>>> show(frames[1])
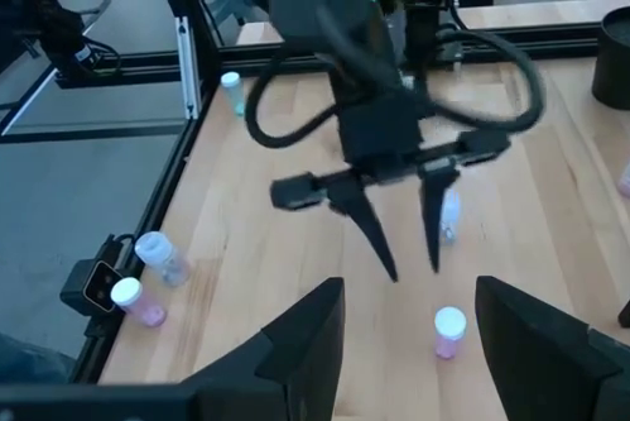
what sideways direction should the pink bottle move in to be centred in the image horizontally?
Right

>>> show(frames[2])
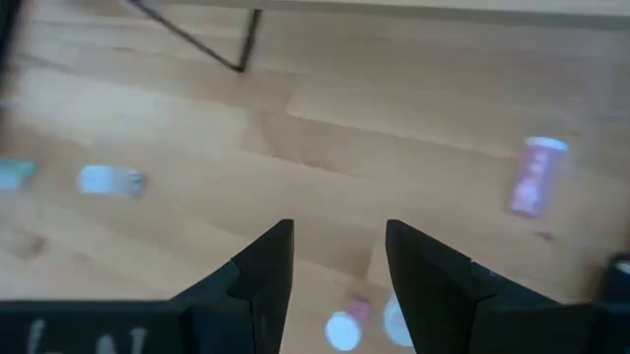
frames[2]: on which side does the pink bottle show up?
Right

